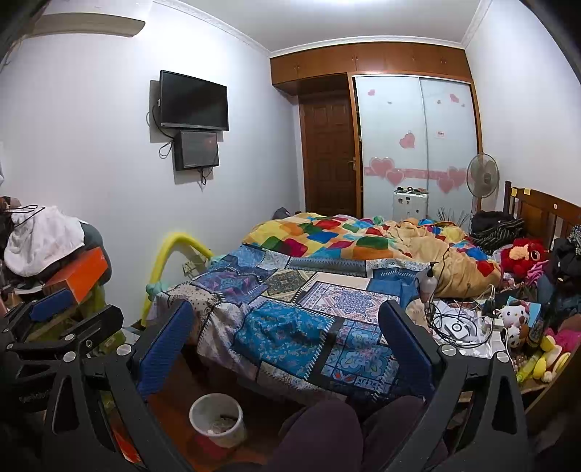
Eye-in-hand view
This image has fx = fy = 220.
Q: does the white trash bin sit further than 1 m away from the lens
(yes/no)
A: No
